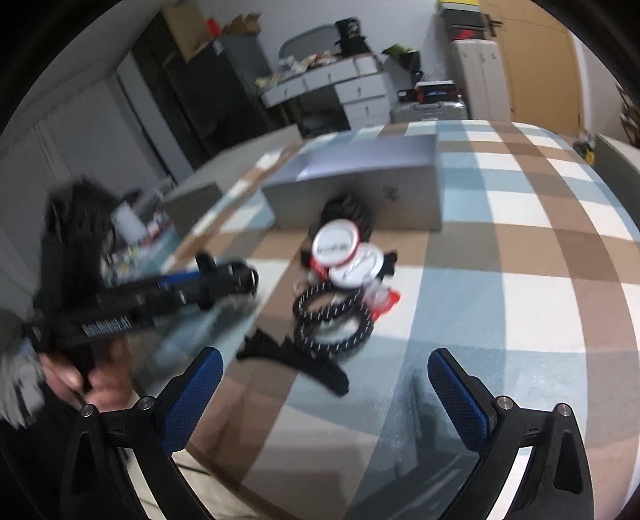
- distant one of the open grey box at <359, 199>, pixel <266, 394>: The open grey box at <359, 199>
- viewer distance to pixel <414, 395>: 122mm
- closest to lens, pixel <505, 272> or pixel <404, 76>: Pixel <505, 272>
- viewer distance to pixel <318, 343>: 148mm
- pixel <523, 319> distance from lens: 122mm
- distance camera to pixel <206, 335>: 213mm
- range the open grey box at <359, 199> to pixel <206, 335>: 193mm
